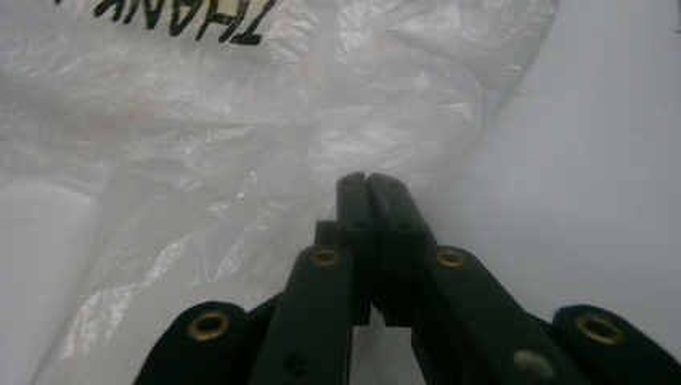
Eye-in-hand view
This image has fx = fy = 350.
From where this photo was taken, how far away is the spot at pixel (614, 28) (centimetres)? 16.5
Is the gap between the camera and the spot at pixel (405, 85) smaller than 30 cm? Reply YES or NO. YES.
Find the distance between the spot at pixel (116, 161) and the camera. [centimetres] 14.4
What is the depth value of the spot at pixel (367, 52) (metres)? 0.169
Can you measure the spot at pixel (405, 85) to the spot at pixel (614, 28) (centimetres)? 10.5
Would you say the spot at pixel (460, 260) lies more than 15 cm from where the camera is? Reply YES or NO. NO.
